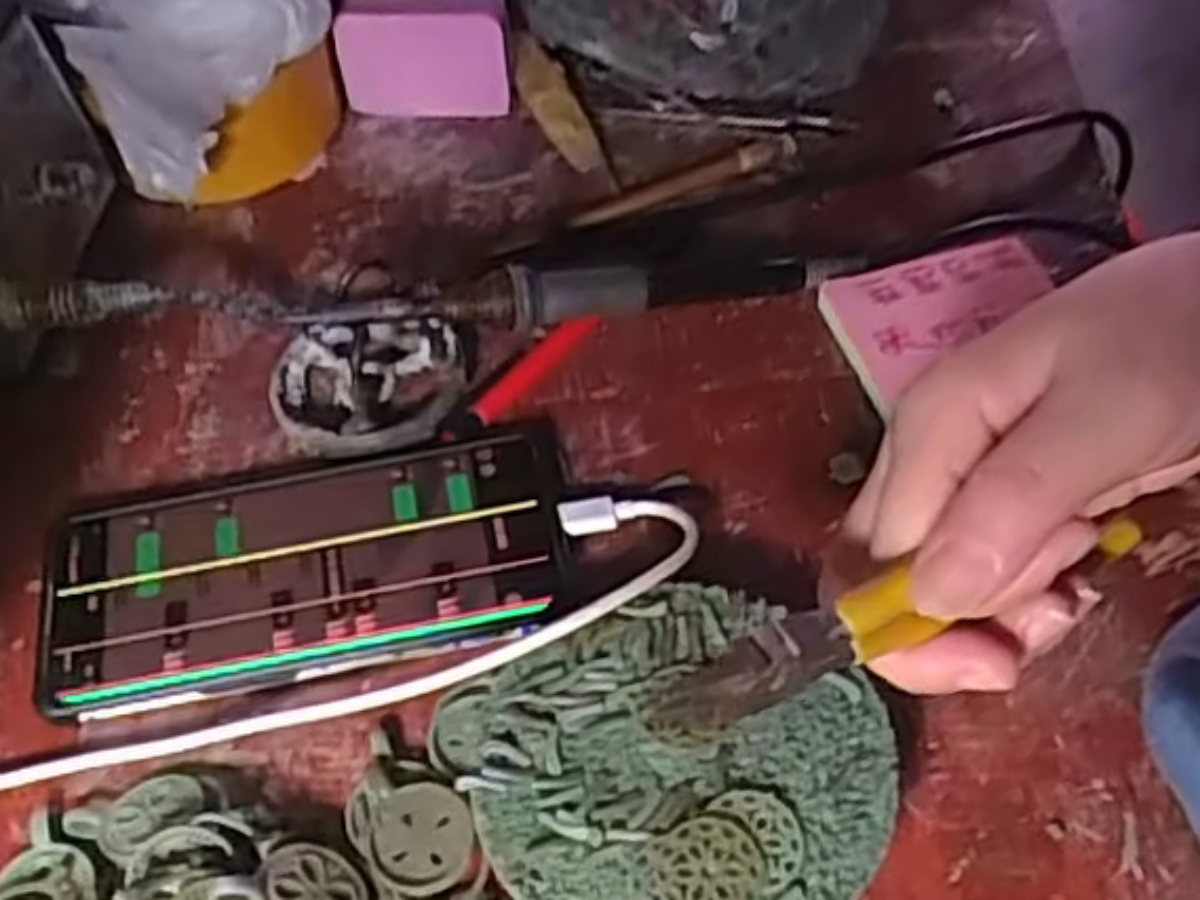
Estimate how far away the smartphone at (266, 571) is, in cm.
39.1
